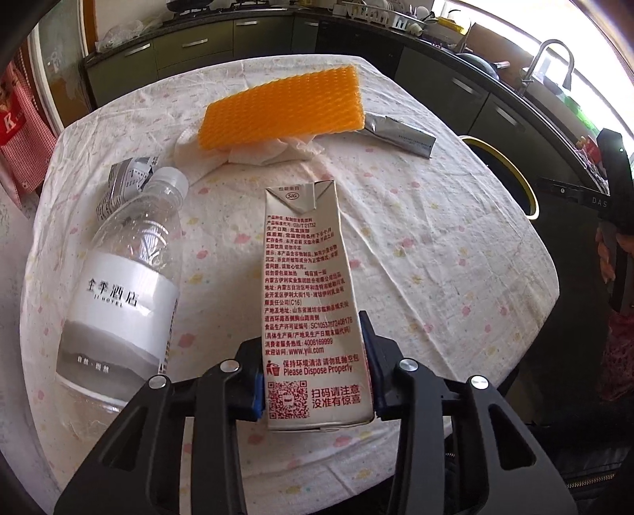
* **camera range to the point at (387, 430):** 113 mm
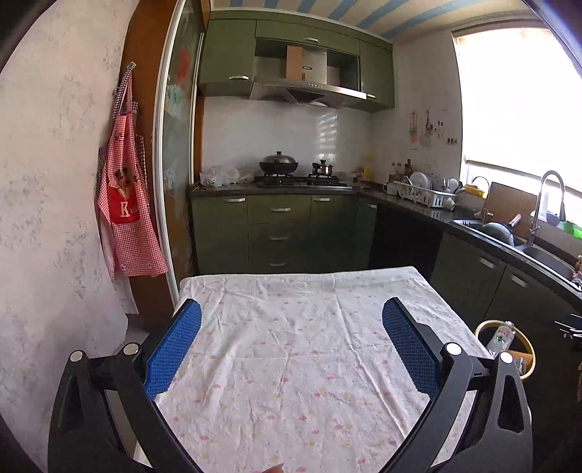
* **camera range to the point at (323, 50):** 1403 mm
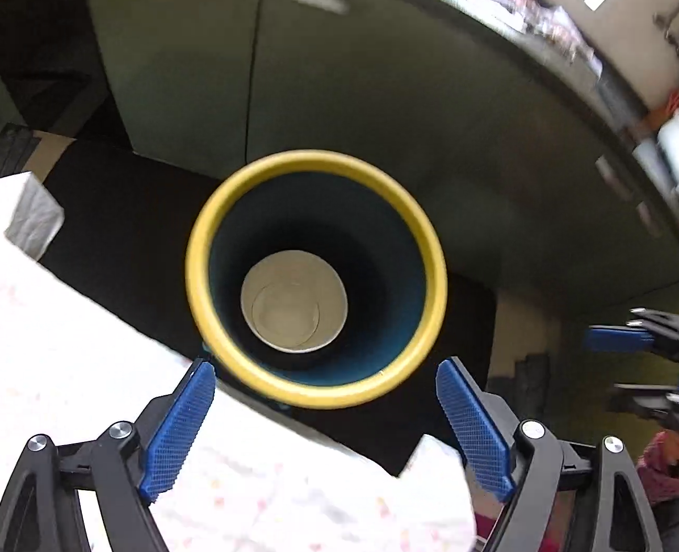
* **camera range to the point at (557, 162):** 487 mm
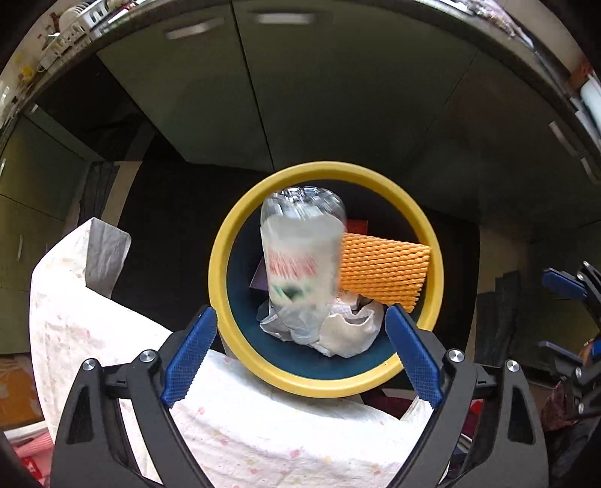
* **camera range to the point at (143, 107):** 462 mm
